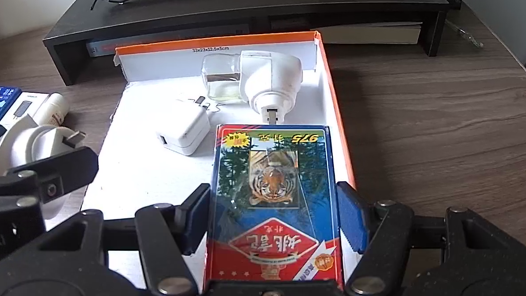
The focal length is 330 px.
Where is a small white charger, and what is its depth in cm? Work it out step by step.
Location: (183, 132)
Opposite edges: (156, 132), (210, 122)
Size in the image = √((210 - 156)² + (132 - 122)²) = 55 px
Actual size ≈ 4.9 cm
Depth = focal length · actual size / size in the image = 330 · 4.9 / 55 = 29.4 cm
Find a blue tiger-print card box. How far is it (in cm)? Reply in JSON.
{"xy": [274, 198], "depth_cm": 13.1}
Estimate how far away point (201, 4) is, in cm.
34.2
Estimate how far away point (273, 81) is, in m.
0.28
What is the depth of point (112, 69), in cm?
39.7
